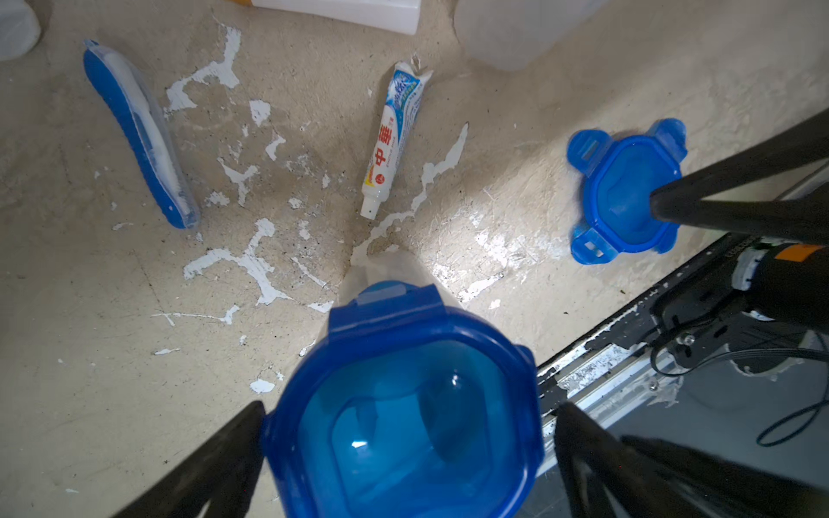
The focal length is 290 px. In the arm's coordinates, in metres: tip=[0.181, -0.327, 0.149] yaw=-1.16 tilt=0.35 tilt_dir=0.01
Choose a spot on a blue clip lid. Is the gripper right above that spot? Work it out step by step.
Blue clip lid: pixel (407, 403)
Going straight down, the gripper lands at: (412, 420)
Gap right in the picture: about -0.003 m
Gap up in the picture: about 0.011 m
Picture right, in the arm's axes = (cos(yaw), sin(yaw)) = (cos(-1.16), sin(-1.16)) = (0.399, -0.917)
Picture up, in the arm's axes = (-sin(yaw), cos(yaw)) = (0.917, 0.399)
Move = gap right * picture right + gap up * picture up = -0.003 * (0.399, -0.917) + 0.011 * (0.917, 0.399) = (0.009, 0.007) m
Goal = tip + move = (0.181, -0.327) + (0.009, 0.007) = (0.190, -0.320) m
Distance to move = sqrt(0.009^2 + 0.007^2) = 0.011 m
Lined up (within 0.02 m)? 0.011 < 0.02, so yes
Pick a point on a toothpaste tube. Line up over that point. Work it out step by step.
Toothpaste tube: pixel (391, 143)
Going straight down, the gripper lands at: (412, 420)
Gap right in the picture: about 0.003 m
Gap up in the picture: about 0.103 m
Picture right, in the arm's axes = (cos(yaw), sin(yaw)) = (cos(-1.16), sin(-1.16)) = (0.399, -0.917)
Picture up, in the arm's axes = (-sin(yaw), cos(yaw)) = (0.917, 0.399)
Move = gap right * picture right + gap up * picture up = 0.003 * (0.399, -0.917) + 0.103 * (0.917, 0.399) = (0.096, 0.038) m
Goal = tip + move = (0.181, -0.327) + (0.096, 0.038) = (0.277, -0.289) m
Distance to move = sqrt(0.096^2 + 0.038^2) = 0.103 m
Lined up to begin with (within 0.02 m)? 0.103 >= 0.02, so no
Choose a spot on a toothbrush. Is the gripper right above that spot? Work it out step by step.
Toothbrush: pixel (139, 134)
Going straight down, the gripper lands at: (412, 420)
Gap right in the picture: about -0.149 m
Gap up in the picture: about 0.106 m
Picture right, in the arm's axes = (cos(yaw), sin(yaw)) = (cos(-1.16), sin(-1.16)) = (0.399, -0.917)
Picture up, in the arm's axes = (-sin(yaw), cos(yaw)) = (0.917, 0.399)
Move = gap right * picture right + gap up * picture up = -0.149 * (0.399, -0.917) + 0.106 * (0.917, 0.399) = (0.038, 0.179) m
Goal = tip + move = (0.181, -0.327) + (0.038, 0.179) = (0.219, -0.148) m
Distance to move = sqrt(0.038^2 + 0.179^2) = 0.183 m
Lined up (within 0.02 m)? 0.183 >= 0.02, so no
